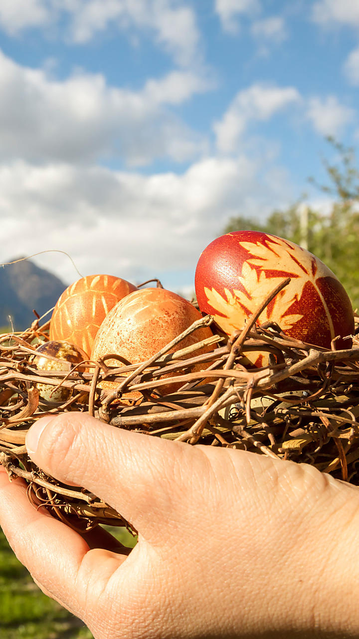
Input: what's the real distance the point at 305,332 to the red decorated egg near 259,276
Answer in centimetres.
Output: 2.4
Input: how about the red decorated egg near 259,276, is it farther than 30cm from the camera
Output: No.
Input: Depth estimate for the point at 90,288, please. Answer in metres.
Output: 0.270
